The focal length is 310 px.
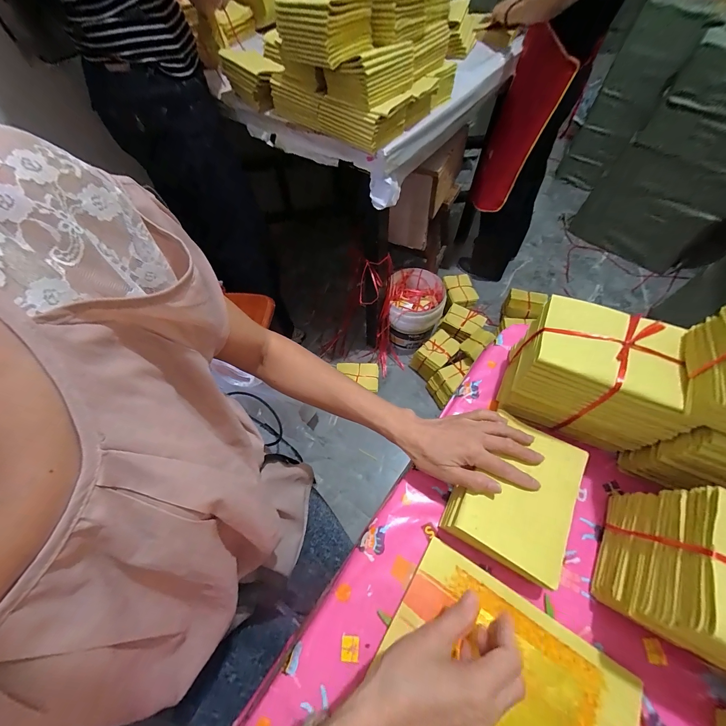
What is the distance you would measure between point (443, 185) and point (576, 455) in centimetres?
101.0

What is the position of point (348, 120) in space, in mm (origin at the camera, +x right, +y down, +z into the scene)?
(-31, -529, 679)

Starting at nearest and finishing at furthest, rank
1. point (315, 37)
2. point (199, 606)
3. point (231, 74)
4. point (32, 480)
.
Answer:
point (32, 480) → point (199, 606) → point (315, 37) → point (231, 74)

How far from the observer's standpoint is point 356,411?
39.3 cm

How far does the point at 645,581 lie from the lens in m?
0.294

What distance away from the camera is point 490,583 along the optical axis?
345 millimetres

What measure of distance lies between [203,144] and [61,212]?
3.044 feet

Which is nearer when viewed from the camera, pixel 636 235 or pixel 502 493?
pixel 502 493

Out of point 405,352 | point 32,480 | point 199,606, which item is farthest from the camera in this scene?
point 405,352

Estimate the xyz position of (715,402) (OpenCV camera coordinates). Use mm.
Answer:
(312, 35, 276)

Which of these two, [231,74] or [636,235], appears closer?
[231,74]

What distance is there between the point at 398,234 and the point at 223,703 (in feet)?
4.262

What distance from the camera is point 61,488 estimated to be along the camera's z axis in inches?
5.97

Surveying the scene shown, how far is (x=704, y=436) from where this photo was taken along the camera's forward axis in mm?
303

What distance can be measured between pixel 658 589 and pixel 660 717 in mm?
138

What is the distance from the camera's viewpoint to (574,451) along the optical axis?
38.6 centimetres

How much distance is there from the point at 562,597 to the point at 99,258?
1.702ft

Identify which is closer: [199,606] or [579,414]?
[199,606]

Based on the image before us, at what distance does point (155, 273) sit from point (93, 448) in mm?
115

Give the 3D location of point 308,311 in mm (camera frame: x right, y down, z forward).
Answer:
(-263, -245, 1489)

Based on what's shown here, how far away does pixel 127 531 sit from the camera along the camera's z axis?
0.607 ft

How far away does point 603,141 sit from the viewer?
5.189 feet

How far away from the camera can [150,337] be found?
0.682 ft
